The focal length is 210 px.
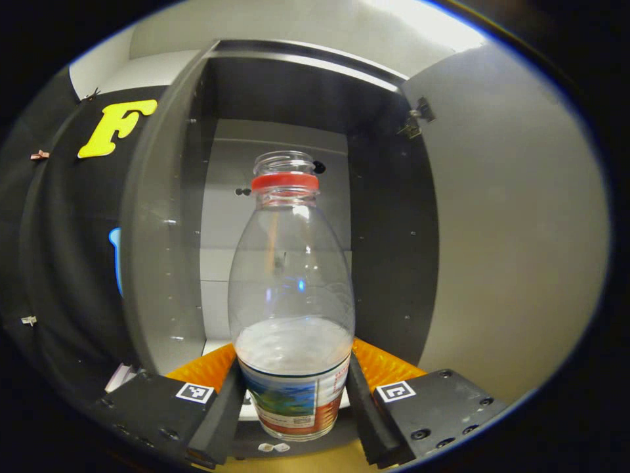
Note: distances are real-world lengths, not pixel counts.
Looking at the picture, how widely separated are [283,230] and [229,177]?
16.51 inches

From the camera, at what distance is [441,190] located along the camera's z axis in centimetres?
25.6

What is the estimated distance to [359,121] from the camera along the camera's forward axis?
1.463 ft

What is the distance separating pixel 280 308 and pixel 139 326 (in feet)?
0.449

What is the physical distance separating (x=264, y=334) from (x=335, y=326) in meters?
0.031

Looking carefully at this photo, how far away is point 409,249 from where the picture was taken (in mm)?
325

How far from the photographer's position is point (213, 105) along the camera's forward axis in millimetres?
325

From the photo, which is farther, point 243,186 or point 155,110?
point 243,186

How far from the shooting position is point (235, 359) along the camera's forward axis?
0.099 meters

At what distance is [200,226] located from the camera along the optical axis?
400 mm

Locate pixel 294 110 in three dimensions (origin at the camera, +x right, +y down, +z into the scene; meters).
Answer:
(-0.039, -0.335, 0.406)

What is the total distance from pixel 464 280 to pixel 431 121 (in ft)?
0.878

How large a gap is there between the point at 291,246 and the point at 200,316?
0.395 meters

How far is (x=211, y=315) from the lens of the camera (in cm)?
39.4

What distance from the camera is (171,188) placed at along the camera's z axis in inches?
7.76

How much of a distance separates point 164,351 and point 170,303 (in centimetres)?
6.9

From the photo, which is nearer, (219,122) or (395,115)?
(395,115)

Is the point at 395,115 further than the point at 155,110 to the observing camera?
Yes

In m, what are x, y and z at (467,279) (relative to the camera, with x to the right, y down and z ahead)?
(0.196, 0.060, 0.211)

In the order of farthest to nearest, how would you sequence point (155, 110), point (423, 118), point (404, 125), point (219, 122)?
1. point (219, 122)
2. point (404, 125)
3. point (423, 118)
4. point (155, 110)

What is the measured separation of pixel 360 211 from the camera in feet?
1.571

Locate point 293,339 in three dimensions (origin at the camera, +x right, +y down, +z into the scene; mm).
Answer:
(-8, 50, 80)

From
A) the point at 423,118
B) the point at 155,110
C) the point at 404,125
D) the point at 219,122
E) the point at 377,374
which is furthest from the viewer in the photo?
the point at 219,122
